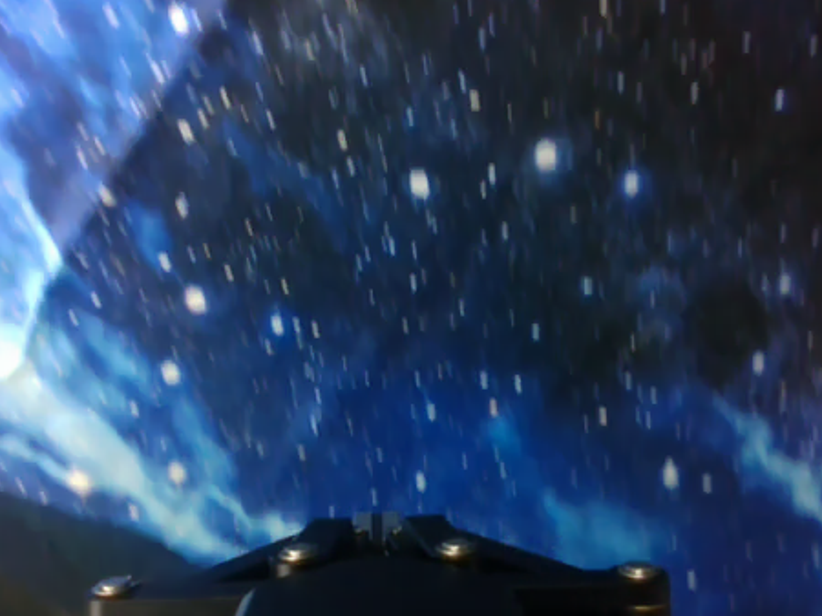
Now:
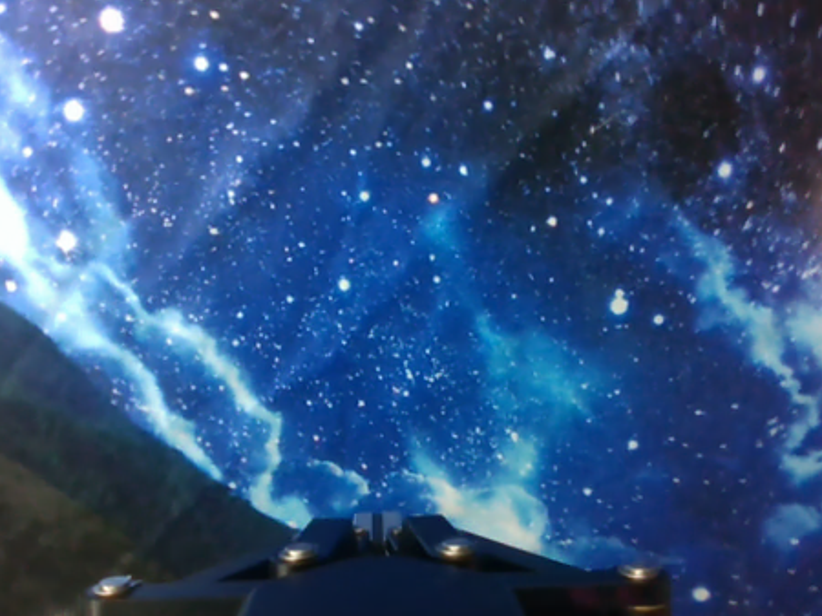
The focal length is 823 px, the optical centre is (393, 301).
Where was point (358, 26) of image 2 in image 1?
[414, 286]
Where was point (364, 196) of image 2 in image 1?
[431, 415]
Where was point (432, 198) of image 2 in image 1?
[492, 406]
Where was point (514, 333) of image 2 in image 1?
[577, 507]
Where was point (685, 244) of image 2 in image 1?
[727, 424]
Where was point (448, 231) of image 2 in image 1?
[509, 433]
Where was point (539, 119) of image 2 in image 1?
[584, 342]
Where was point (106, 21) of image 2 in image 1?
[192, 305]
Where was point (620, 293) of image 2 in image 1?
[671, 468]
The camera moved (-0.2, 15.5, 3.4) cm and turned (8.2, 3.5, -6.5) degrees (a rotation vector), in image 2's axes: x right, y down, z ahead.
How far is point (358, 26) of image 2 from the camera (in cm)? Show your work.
Same point in image 1: (414, 286)
Lens distortion: small
Corrected for the turn = (414, 286) rotated by (-8.2, -3.5, 6.5) degrees = (359, 404)
Disparity in y = 404 - 26 = 378 px
Pixels from centre = 404 - 301 = 103 px
Depth = (focal length × move down - pixels from centre × move ahead) / disparity = (823 × 15.5 - 103 × 3.4) / 378 = (12756.5 - 350.2) / 378 = 12406.3 / 378 = 32.8 cm
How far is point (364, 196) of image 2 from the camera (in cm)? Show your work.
Same point in image 1: (431, 415)
Lens distortion: small
Corrected for the turn = (431, 415) rotated by (-8.2, -3.5, 6.5) degrees = (361, 539)
Disparity in y = 539 - 196 = 343 px
Pixels from centre = 539 - 301 = 238 px
Depth = (focal length × move down - pixels from centre × move ahead) / disparity = (823 × 15.5 - 238 × 3.4) / 343 = (12756.5 - 809.2) / 343 = 11947.3 / 343 = 34.8 cm
